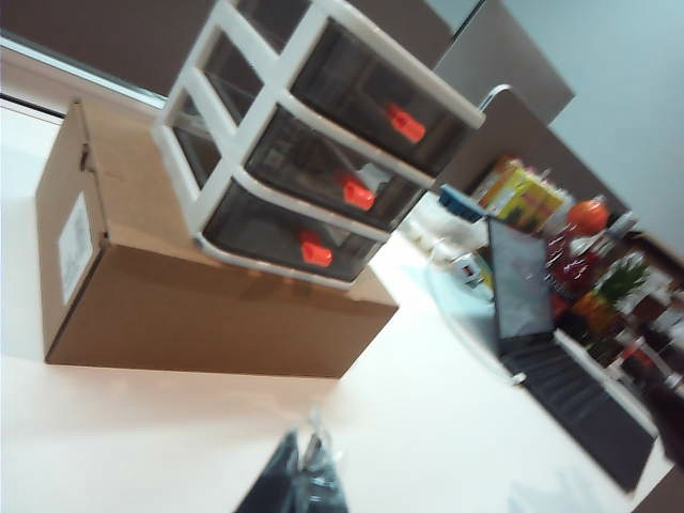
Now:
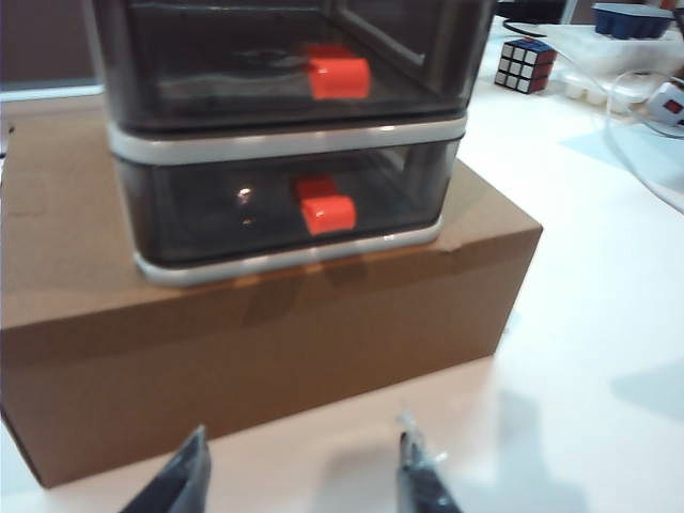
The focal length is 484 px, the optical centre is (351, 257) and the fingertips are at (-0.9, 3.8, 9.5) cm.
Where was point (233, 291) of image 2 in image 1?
[246, 276]
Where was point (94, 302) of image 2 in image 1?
[173, 251]
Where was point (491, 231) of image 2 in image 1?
[375, 298]
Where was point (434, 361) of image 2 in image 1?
[308, 368]
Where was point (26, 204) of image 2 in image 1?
[112, 169]
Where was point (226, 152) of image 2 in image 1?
[291, 205]
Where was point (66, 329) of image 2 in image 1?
[157, 260]
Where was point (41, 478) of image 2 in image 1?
[50, 353]
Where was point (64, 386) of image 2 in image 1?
[127, 293]
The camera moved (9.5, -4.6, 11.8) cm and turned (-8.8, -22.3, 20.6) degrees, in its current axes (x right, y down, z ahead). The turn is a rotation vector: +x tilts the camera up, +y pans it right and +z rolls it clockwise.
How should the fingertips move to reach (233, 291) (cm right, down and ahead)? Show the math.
Same point in image 1: (246, 276)
Lens distortion: small
With the camera's turn undone = (246, 276) rotated by (8.8, 22.3, -20.6) degrees = (433, 204)
Parallax in x = 433 - 233 = 200 px
Pixels from centre = 433 - 351 = 82 px
Depth = (focal length * move right - pixels from centre * move ahead) / parallax = (484 * 9.5 - 82 * 11.8) / 200 = (4598 - 967.6) / 200 = 3630.4 / 200 = 18.2 cm
Right of the camera = (x - centre x) * depth / focal length = (233 - 351) * 18.2 / 484 = -4.4 cm
Down from the camera = (y - centre y) * depth / focal length = (291 - 257) * 18.2 / 484 = 1.3 cm
Offset = (right, down, depth) - fingertips = (-4.4, 1.3, 18.2) - (-0.9, 3.8, 9.5) = (-3.5, -2.5, 8.7) cm
Is that point where the fingertips would close? no
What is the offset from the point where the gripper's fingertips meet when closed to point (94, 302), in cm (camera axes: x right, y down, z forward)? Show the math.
Same point in image 1: (173, 251)
Lens distortion: small
With the camera's turn undone = (173, 251) rotated by (8.8, 22.3, -20.6) degrees = (361, 206)
Parallax in x = 361 - 94 = 267 px
Pixels from centre = 361 - 351 = 10 px
Depth = (focal length * move right - pixels from centre * move ahead) / parallax = (484 * 9.5 - 10 * 11.8) / 267 = (4598 - 118) / 267 = 4480 / 267 = 16.8 cm
Right of the camera = (x - centre x) * depth / focal length = (94 - 351) * 16.8 / 484 = -8.9 cm
Down from the camera = (y - centre y) * depth / focal length = (302 - 257) * 16.8 / 484 = 1.6 cm
Offset = (right, down, depth) - fingertips = (-8.9, 1.6, 16.8) - (-0.9, 3.8, 9.5) = (-8.0, -2.2, 7.3) cm
Is that point where the fingertips would close? no
